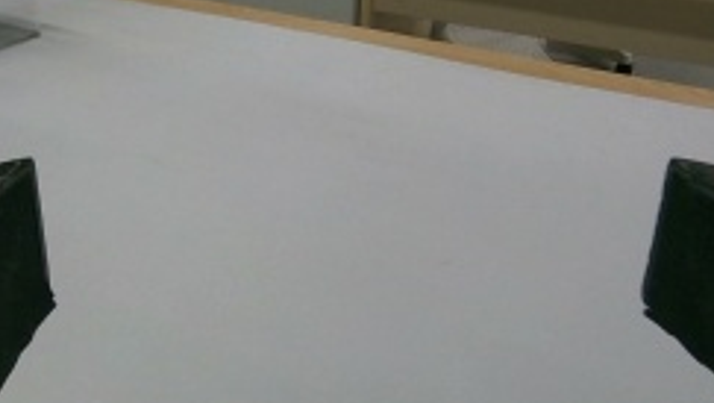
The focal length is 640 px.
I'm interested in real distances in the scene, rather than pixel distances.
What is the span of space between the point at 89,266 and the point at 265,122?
0.145m

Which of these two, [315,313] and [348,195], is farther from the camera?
[348,195]

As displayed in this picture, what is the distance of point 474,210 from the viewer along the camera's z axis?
29.5 centimetres

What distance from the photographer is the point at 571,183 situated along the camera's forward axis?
1.052 ft

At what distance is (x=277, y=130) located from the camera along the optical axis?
0.349 m

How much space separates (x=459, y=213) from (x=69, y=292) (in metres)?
0.166

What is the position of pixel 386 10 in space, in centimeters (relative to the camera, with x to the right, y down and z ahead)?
(7.1, -48.1, 158.6)

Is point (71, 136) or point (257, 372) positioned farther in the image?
point (71, 136)

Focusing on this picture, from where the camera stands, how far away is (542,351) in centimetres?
22.6

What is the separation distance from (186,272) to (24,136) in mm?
150

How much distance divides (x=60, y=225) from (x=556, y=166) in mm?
240

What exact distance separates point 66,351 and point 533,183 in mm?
220

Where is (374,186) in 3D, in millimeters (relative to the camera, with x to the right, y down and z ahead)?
(7, -7, 307)

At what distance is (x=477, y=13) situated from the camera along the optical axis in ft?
4.949

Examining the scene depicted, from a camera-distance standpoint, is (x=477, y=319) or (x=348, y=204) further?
(x=348, y=204)

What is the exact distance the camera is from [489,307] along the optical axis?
243mm

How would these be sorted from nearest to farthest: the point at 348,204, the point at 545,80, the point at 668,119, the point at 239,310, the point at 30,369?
the point at 30,369
the point at 239,310
the point at 348,204
the point at 668,119
the point at 545,80

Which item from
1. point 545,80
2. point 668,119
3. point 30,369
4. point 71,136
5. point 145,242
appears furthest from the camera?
point 545,80

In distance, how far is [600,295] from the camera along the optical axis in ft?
0.828

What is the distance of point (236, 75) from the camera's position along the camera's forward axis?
16.29 inches

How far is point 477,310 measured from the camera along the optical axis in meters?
0.240

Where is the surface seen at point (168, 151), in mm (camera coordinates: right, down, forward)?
(-98, -26, 322)

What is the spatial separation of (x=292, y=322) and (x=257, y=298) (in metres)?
0.018
